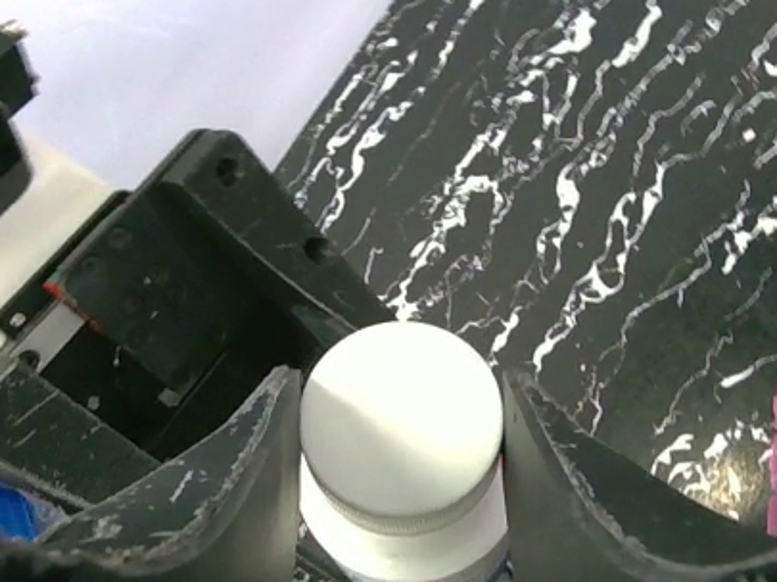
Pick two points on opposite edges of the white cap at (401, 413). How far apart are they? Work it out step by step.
Real size ≈ 3.9 cm
Endpoints: (401, 323), (401, 531)
Apparent size = 531 - 323 = 208 px
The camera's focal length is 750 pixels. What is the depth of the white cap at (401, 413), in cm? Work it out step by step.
Depth = focal length × real size / apparent size = 750 × 3.9 / 208 = 14.1 cm
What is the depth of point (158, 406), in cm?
21.3
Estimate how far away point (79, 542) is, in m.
0.072
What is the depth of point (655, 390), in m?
0.431
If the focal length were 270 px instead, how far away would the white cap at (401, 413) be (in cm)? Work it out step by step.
Depth = focal length × real size / apparent size = 270 × 3.9 / 208 = 5.1 cm
